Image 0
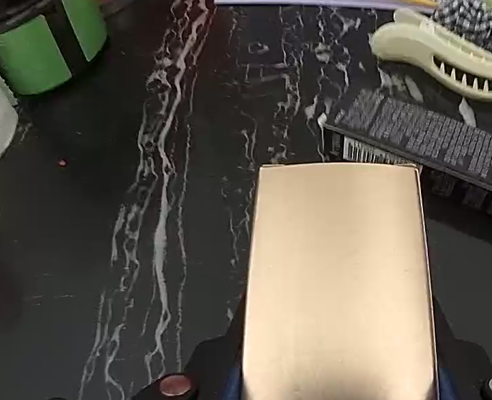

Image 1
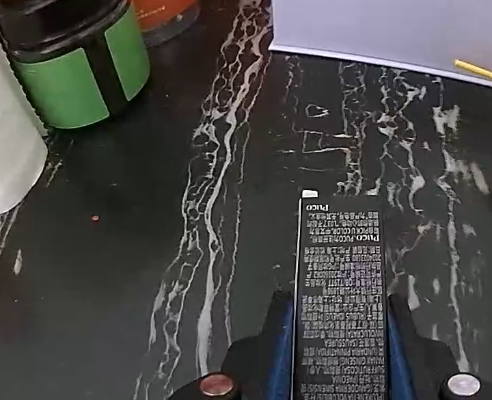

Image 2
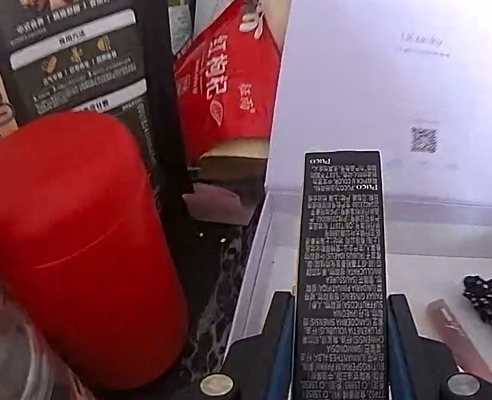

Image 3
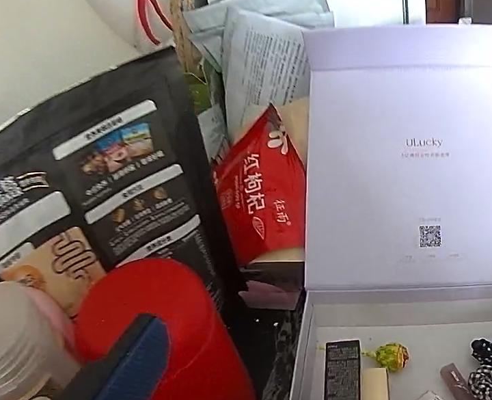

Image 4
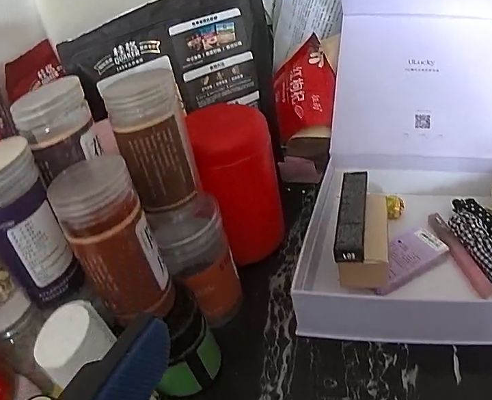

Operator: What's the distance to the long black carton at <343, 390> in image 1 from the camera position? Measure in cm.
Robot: 9.8 centimetres.
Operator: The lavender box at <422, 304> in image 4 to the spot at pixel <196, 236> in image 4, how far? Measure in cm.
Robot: 18.8 centimetres.
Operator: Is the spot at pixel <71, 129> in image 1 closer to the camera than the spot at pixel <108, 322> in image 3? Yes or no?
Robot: Yes.
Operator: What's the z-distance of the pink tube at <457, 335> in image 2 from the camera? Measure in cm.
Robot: 23.5 centimetres.
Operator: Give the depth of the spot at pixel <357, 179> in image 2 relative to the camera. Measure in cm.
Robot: 13.0 centimetres.
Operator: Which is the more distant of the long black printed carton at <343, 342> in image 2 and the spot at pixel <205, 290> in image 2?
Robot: The spot at pixel <205, 290> in image 2.
